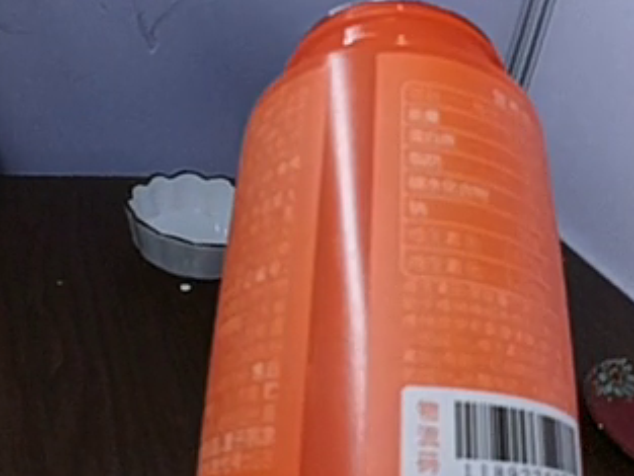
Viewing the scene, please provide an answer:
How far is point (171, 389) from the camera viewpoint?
1.531 ft

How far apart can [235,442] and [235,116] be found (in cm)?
76.7

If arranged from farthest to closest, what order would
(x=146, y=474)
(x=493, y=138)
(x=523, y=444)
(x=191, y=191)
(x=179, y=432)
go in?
(x=191, y=191), (x=179, y=432), (x=146, y=474), (x=493, y=138), (x=523, y=444)

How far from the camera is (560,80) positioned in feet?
2.892

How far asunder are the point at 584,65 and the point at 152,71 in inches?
21.49

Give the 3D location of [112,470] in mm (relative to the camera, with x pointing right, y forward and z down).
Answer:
(-125, 390, 141)

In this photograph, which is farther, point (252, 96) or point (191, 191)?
point (252, 96)

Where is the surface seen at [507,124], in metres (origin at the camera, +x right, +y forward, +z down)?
(0.028, 0.097, -0.017)

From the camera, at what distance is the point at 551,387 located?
0.079m

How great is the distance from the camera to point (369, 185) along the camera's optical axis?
85 mm

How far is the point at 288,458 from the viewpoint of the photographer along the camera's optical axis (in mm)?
70

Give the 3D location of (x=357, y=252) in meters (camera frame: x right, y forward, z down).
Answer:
(0.005, 0.080, 0.002)

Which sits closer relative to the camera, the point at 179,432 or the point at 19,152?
the point at 179,432

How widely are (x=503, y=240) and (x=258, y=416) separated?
0.037m

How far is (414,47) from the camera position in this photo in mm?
98

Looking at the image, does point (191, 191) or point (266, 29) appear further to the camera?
point (266, 29)

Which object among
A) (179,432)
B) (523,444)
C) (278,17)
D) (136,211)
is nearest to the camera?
(523,444)

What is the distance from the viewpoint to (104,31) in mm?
711

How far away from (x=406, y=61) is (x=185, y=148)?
742 mm

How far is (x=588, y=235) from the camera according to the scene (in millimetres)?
838

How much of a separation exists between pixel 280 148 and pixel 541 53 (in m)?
0.910

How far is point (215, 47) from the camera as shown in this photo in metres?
0.767

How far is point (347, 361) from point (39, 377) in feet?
1.401
